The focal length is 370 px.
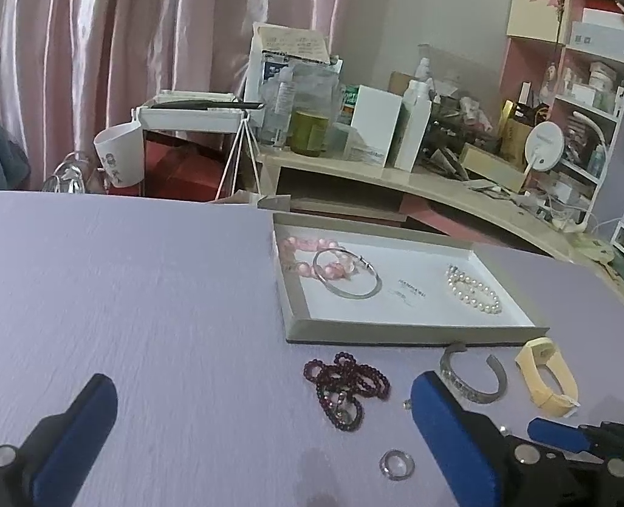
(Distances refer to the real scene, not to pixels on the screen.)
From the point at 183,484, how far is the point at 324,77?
2.787 ft

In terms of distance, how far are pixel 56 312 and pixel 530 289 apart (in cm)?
58.8

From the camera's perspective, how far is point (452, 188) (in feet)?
3.11

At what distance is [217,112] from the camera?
0.67 metres

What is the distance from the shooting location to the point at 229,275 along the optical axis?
0.35 m

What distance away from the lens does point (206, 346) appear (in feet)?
0.88

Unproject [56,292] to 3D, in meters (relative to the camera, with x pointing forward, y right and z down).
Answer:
(0.271, -0.223, 0.032)

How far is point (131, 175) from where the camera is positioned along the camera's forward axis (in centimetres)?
63.7

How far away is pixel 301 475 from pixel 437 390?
0.445 feet

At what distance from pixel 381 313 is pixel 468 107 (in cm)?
107.0

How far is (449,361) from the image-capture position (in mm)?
312

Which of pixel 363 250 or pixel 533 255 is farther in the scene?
pixel 533 255

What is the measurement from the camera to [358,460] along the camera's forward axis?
21.0cm

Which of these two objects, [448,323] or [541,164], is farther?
[541,164]

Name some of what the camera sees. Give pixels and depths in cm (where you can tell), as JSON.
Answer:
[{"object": "silver ring", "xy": [396, 464]}, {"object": "cream watch", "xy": [546, 376]}, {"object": "cluttered desk", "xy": [388, 165], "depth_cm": 94.9}, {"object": "shallow grey tray", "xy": [298, 320], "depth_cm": 27.9}, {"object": "dark red bead string", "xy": [342, 381]}, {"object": "silver cuff", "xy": [474, 376], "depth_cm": 30.2}]

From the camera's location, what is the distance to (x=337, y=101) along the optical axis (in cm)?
85.2

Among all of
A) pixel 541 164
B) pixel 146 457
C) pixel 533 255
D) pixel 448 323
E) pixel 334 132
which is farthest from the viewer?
pixel 541 164

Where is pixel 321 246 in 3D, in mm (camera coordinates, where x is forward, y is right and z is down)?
(432, 11, -8)
